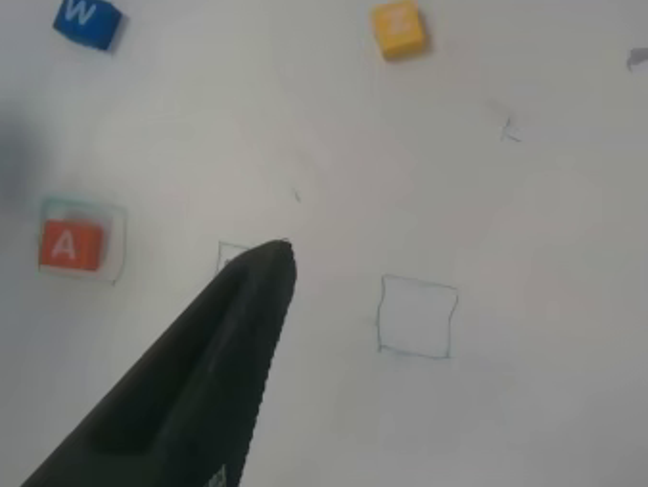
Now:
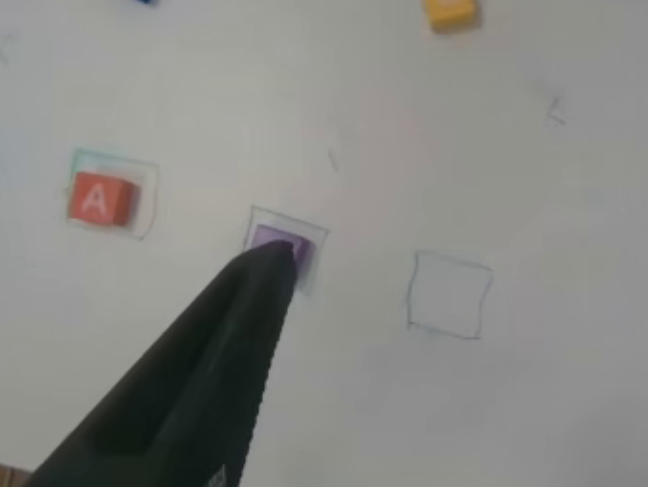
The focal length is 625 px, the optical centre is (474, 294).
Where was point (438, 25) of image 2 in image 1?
[389, 54]
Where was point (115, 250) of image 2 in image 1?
[86, 295]
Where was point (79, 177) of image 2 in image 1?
[48, 225]
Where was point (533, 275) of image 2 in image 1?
[500, 291]
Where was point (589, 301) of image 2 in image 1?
[556, 313]
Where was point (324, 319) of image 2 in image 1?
[297, 348]
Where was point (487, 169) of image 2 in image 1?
[448, 190]
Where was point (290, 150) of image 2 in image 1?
[253, 185]
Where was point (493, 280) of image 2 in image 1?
[460, 299]
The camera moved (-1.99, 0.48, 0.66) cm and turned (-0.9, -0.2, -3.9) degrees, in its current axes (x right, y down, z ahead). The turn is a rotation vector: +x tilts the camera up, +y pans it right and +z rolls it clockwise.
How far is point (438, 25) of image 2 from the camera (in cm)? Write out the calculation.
In image 1: (389, 54)
Lens distortion: small
With the camera's turn undone = (389, 54) rotated by (0.9, 0.2, 3.9) degrees = (408, 38)
Disparity in x = 408 - 438 = -30 px
Pixels from centre = 408 - 474 = -66 px
Depth = (focal length · move right - pixels from centre · move ahead) / disparity = (625 · (-1.99) - (-66) · 0.66) / (-30) = (-1243.75 - (-43.56)) / (-30) = -1200.19 / (-30) = 40.0 cm
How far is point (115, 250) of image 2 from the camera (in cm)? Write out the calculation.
In image 1: (86, 295)
Lens distortion: small
With the camera's turn undone = (86, 295) rotated by (0.9, 0.2, 3.9) degrees = (90, 259)
Disparity in x = 90 - 115 = -25 px
Pixels from centre = 90 - 474 = -384 px
Depth = (focal length · move right - pixels from centre · move ahead) / disparity = (625 · (-1.99) - (-384) · 0.66) / (-25) = (-1243.75 - (-253.44)) / (-25) = -990.31 / (-25) = 39.6 cm
